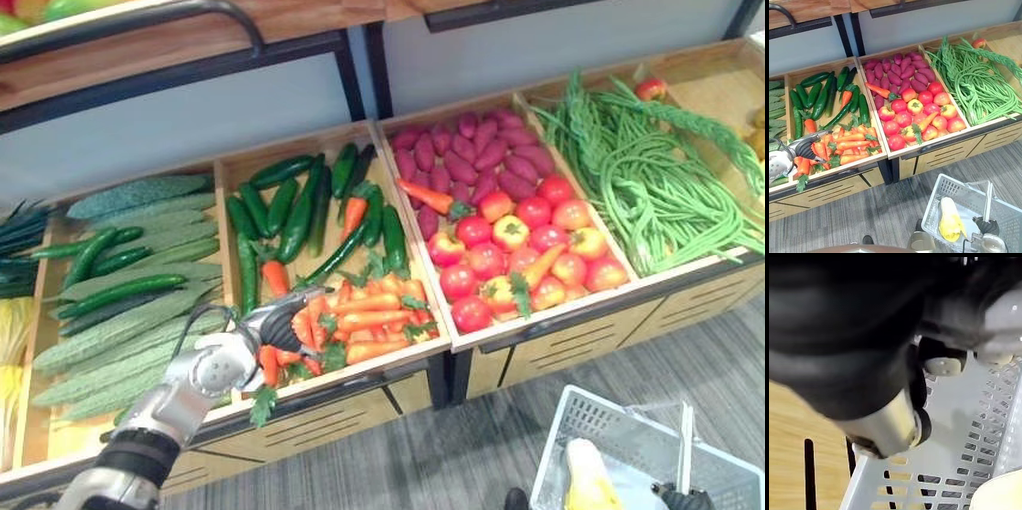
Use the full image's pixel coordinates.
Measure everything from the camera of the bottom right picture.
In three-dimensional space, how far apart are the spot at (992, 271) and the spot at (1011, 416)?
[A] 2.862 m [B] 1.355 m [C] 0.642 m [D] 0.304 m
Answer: [D] 0.304 m
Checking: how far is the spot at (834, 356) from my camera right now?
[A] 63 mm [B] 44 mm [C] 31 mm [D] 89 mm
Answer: [A] 63 mm
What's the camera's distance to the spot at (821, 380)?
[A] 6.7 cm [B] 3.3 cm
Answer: [A] 6.7 cm
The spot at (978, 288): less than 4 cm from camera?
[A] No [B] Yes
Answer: [A] No
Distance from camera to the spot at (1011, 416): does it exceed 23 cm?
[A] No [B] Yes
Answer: [B] Yes
